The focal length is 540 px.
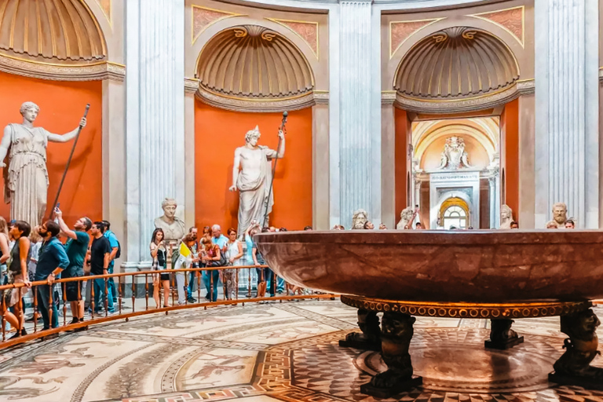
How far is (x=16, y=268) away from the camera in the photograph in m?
5.46

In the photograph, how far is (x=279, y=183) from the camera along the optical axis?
12.2m

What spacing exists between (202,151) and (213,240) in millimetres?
3232

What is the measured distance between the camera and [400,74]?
12.0 m

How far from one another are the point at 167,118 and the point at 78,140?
164 cm

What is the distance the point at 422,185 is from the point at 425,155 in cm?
144

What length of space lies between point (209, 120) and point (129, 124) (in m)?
2.38

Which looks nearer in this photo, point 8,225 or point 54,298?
point 54,298

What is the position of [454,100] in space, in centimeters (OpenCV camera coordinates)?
(361, -237, 1266)

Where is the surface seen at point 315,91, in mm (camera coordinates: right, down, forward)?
(298, -2375, 11617)

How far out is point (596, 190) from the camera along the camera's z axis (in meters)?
9.94

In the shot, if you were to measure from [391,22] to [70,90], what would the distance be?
6.78 meters

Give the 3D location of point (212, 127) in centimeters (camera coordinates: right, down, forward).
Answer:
(-196, -162, 1179)

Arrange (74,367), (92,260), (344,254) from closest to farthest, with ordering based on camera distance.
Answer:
(344,254) < (74,367) < (92,260)

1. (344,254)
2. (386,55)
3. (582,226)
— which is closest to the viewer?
(344,254)

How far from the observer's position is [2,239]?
5.71 meters

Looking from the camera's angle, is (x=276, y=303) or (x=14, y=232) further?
(x=276, y=303)

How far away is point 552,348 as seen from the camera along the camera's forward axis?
4.54 metres

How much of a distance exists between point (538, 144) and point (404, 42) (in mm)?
3570

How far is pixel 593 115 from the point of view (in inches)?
396

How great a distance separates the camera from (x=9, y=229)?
7465 millimetres

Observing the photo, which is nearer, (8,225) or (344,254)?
(344,254)

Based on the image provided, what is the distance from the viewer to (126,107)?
31.7 feet
